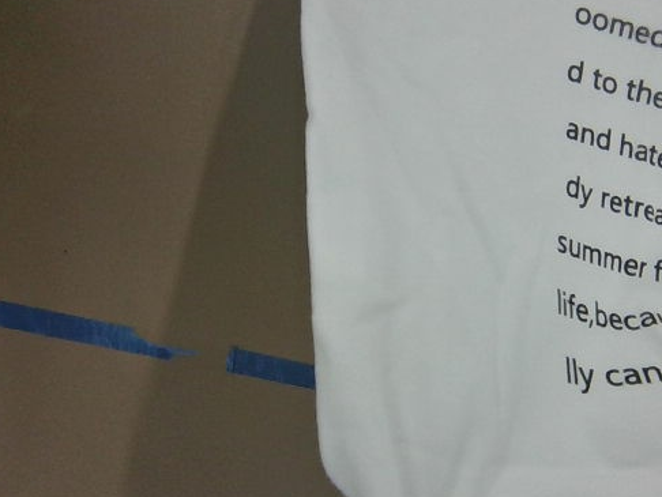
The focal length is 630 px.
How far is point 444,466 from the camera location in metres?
0.167

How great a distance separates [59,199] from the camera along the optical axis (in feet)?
0.803

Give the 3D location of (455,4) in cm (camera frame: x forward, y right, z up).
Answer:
(23.3, 4.6, 9.0)

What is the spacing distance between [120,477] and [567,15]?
0.251 meters

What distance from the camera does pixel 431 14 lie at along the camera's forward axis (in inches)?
9.15

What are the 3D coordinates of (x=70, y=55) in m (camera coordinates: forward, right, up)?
(0.238, -0.096, 0.072)

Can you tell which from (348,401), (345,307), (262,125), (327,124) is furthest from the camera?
(262,125)

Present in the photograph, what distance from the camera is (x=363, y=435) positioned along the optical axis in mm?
162

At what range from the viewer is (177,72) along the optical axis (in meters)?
0.241

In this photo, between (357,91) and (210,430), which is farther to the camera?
(210,430)

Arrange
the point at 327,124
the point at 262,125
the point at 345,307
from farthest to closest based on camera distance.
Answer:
the point at 262,125, the point at 327,124, the point at 345,307

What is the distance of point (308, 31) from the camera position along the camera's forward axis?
0.735ft

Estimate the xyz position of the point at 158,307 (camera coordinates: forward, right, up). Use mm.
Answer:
(252, -68, -23)

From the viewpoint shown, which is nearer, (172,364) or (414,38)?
(414,38)

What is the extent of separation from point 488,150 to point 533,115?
0.023 meters

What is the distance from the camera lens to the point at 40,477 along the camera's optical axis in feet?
0.844

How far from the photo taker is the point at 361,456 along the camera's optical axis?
0.160 meters

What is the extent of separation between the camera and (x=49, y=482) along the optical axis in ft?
0.845

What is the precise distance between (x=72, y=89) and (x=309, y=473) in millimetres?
179

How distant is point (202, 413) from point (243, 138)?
112 millimetres

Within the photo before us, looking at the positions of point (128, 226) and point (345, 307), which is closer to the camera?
point (345, 307)

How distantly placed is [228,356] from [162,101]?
0.102 m

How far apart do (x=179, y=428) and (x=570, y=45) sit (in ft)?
0.700
